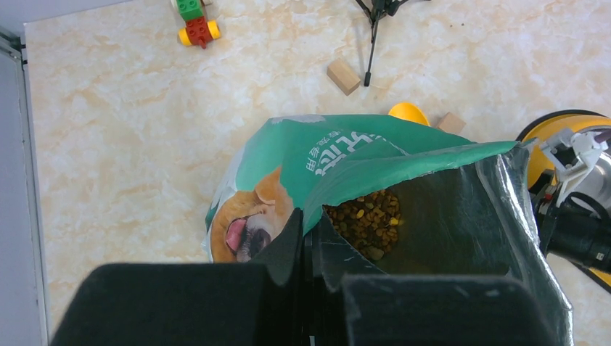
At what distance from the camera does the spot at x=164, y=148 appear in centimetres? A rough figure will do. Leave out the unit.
49
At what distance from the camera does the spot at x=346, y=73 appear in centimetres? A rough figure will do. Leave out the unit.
47
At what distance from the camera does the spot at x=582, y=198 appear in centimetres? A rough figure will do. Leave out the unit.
34
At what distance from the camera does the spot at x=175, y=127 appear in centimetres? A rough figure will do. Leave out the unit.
50
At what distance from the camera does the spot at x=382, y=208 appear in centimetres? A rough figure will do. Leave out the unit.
21
